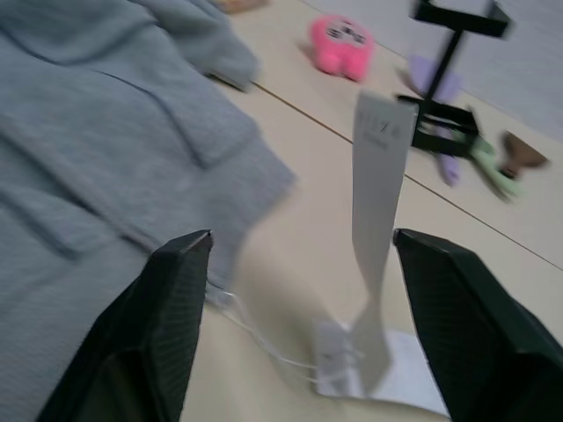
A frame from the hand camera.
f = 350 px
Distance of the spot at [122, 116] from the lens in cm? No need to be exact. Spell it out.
eighteen centimetres
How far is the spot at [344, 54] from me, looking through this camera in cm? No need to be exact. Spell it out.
thirty-six centimetres
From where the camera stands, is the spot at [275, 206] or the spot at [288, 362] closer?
the spot at [288, 362]
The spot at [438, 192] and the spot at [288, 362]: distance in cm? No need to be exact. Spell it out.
twenty-two centimetres
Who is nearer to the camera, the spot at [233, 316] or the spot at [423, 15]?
the spot at [233, 316]
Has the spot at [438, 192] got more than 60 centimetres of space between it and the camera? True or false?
false
